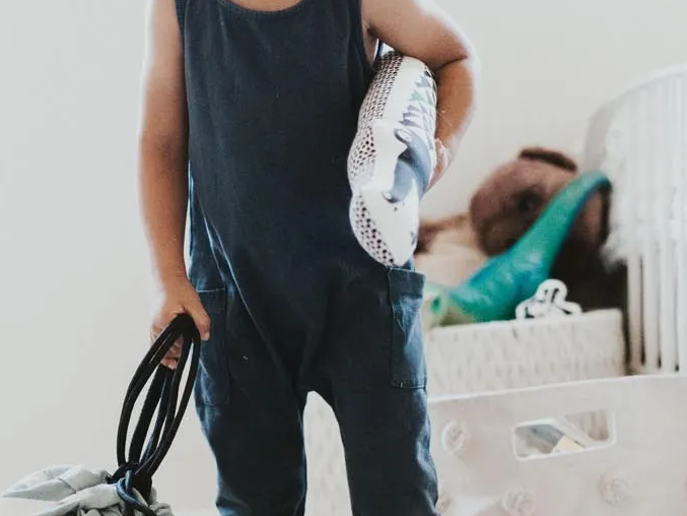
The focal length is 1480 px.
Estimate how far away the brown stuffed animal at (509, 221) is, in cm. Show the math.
Endpoints: (419, 264), (623, 265)
Physical size ≈ 25.7 cm
Size in the image = √((623 − 419)² + (265 − 264)²) = 204 px
Depth = focal length × physical size / size in the image = 1480 × 25.7 / 204 = 186.5 cm
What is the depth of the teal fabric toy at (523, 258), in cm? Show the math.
Endpoints: (424, 320), (608, 185)
Physical size ≈ 27.4 cm
Size in the image = √((608 − 424)² + (320 − 185)²) = 228 px
Depth = focal length × physical size / size in the image = 1480 × 27.4 / 228 = 177.9 cm
